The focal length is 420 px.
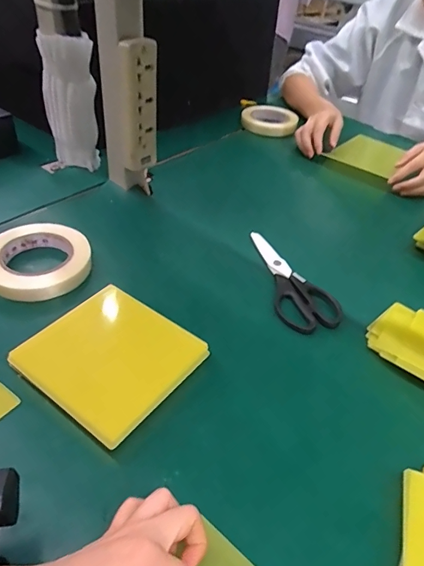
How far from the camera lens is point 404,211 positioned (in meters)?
0.738

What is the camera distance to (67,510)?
0.330 metres

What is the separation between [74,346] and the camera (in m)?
0.422

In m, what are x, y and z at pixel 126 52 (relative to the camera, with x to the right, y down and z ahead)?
(-0.104, -0.280, 0.514)

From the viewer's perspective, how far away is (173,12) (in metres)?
0.784

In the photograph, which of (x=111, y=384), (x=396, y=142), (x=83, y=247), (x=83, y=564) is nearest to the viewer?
(x=83, y=564)

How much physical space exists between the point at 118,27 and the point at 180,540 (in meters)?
0.531

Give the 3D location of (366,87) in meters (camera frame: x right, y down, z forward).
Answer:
(0.360, -0.455, 0.984)

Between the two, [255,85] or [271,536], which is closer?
[271,536]

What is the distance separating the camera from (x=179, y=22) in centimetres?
80.8

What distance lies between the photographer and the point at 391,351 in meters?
0.445

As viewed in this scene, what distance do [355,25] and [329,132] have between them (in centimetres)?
30.8

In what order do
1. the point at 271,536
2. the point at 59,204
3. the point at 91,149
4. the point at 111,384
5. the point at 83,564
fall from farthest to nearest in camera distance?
1. the point at 91,149
2. the point at 59,204
3. the point at 111,384
4. the point at 271,536
5. the point at 83,564

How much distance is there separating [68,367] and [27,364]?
0.125 ft

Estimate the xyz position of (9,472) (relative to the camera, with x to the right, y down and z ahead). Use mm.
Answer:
(-130, 122, 274)

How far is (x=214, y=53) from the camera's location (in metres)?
0.939

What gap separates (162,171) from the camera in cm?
70.7

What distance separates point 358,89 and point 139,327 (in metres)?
0.865

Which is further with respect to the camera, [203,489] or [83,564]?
[203,489]

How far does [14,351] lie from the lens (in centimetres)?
40.7

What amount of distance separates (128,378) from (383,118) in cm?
88.6

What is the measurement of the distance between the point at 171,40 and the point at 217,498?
81.3 centimetres

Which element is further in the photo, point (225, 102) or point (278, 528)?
point (225, 102)
